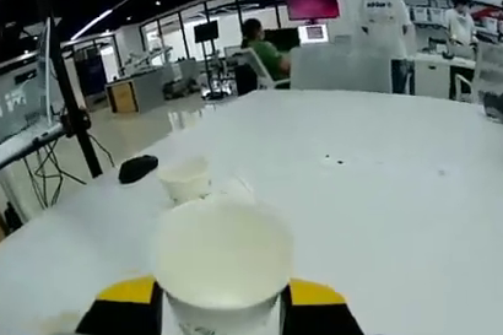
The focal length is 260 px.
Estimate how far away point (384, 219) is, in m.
0.287
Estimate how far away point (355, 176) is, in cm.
39.4
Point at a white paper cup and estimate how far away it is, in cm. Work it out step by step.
Location: (185, 180)
Edges: (164, 188), (208, 174)
Span in pixels = √((208 - 164)² + (188 - 174)²) = 46 px
True span ≈ 6.4 cm
Distance from the camera = focal length × true span / span in pixels = 260 × 6.4 / 46 = 36.2 cm
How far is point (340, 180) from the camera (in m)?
0.390
